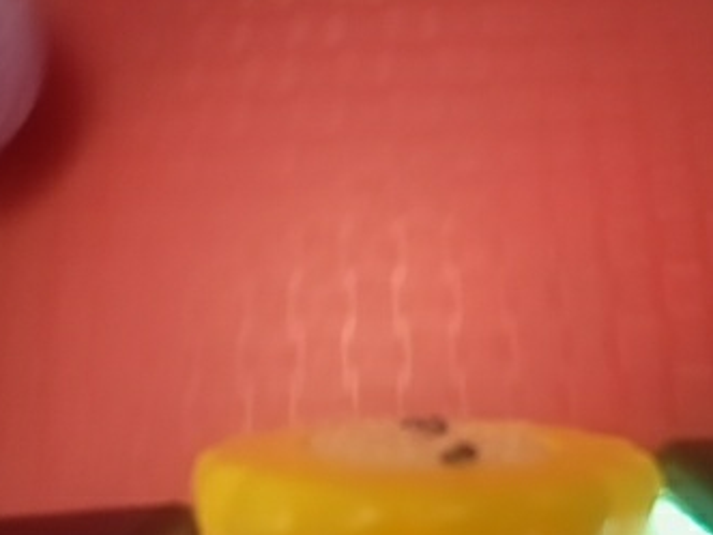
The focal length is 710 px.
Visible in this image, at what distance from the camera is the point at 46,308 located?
12.1 centimetres

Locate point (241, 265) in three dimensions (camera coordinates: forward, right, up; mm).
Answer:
(119, -19, 0)

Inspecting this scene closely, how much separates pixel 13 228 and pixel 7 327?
0.017 meters

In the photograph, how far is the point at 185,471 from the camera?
0.369 feet

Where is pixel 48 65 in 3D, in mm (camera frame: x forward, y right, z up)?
(132, -55, 36)

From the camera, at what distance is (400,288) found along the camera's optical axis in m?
0.116

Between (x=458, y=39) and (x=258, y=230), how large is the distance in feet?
0.159

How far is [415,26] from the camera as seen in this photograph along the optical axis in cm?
12.7

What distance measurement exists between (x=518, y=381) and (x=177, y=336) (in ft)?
0.182

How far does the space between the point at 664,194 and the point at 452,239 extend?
3.7 cm

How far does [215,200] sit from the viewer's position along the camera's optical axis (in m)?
0.123

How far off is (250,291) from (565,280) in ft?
0.170

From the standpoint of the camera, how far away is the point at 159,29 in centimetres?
13.1

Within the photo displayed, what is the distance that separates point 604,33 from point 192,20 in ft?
0.242

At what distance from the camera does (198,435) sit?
0.373 ft

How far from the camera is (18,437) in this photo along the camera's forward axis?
4.58 inches

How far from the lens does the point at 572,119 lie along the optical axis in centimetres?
12.0

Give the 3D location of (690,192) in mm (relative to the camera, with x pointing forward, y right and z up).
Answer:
(115, 56, 13)
